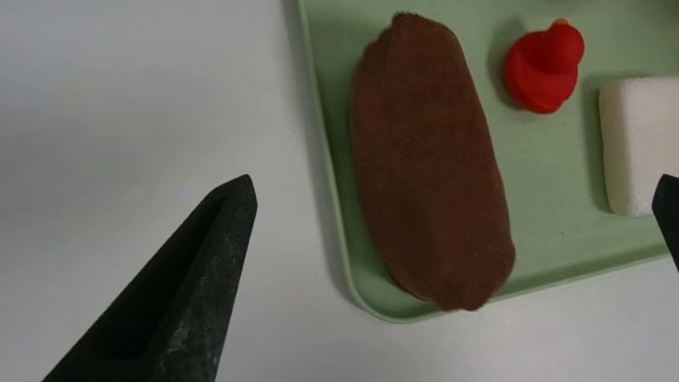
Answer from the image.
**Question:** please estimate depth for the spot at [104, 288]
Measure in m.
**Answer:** Roughly 0.281 metres.

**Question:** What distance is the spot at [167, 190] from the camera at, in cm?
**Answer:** Roughly 28.7 centimetres.

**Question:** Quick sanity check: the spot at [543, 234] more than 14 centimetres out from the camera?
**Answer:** Yes.

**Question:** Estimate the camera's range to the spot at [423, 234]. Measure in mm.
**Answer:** Roughly 252 millimetres.

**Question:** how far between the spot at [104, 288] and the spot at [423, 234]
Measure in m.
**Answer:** Roughly 0.162 metres.

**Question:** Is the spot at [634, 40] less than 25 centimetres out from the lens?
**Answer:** No.

